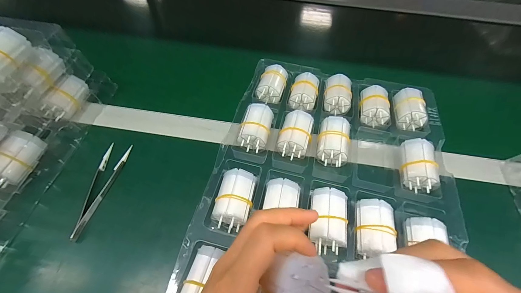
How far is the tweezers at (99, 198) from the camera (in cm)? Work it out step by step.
Opposite edges: (131, 144), (73, 242)
Physical size across the view ≈ 13.8 cm
Apparent size = √((131 − 73)² + (242 − 144)²) = 114 px
Focal length ≈ 240 px
Depth = focal length × physical size ÷ apparent size = 240 × 13.8 ÷ 114 = 29.1 cm
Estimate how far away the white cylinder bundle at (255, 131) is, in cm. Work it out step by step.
Opposite edges: (260, 103), (248, 151)
Physical size across the view ≈ 6.7 cm
Apparent size = √((260 − 248)² + (151 − 103)²) = 49 px
Depth = focal length × physical size ÷ apparent size = 240 × 6.7 ÷ 49 = 32.8 cm
